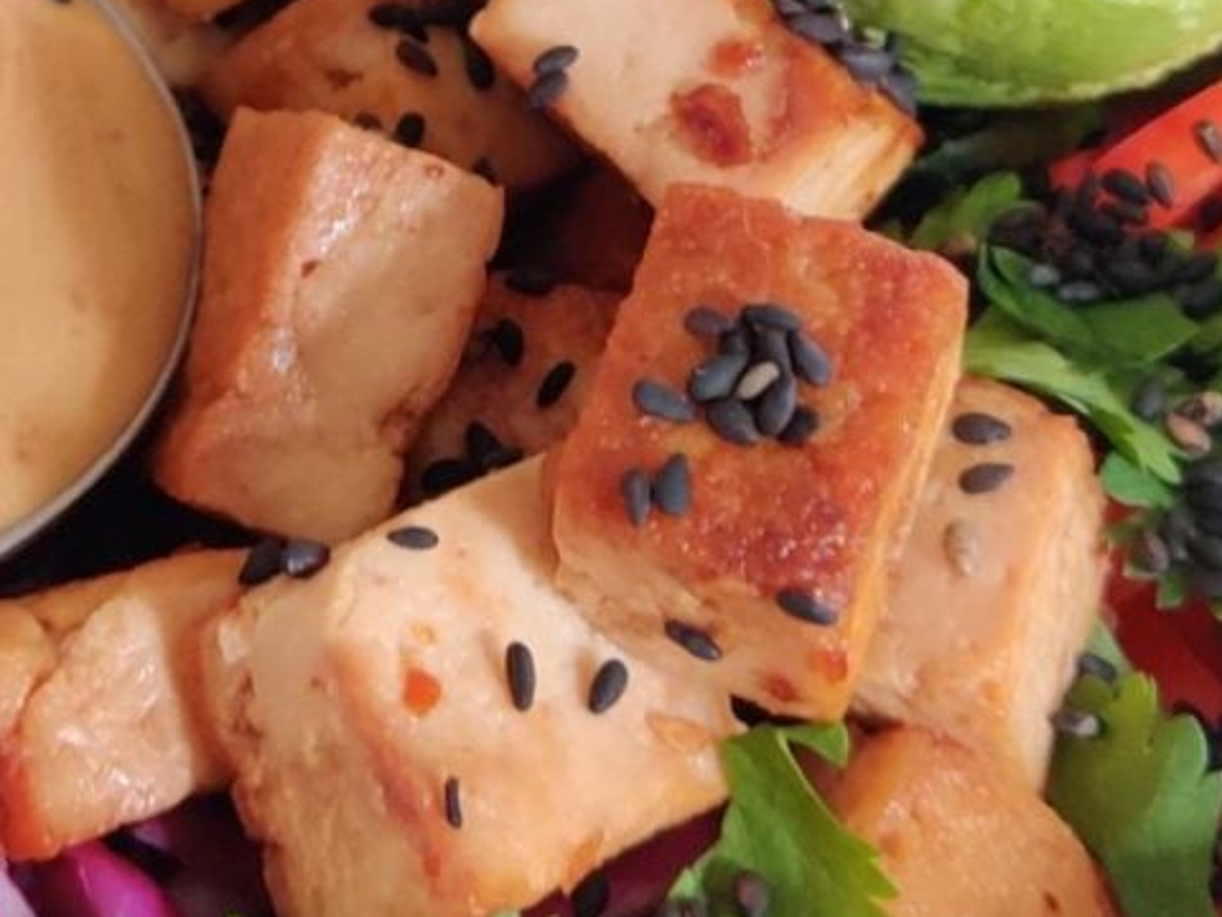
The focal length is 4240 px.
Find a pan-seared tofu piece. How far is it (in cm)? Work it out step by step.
Position in the image: (446, 732)
Edge pixels: (238, 775), (696, 676)
Size in the image = √((696 - 238)² + (775 - 676)²) = 469 px
Actual size ≈ 2.7 cm
Distance from the camera = focal length · actual size / size in the image = 4240 · 2.7 / 469 = 24.4 cm
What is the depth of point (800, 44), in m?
0.26
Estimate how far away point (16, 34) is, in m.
0.28
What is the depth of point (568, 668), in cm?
24.9
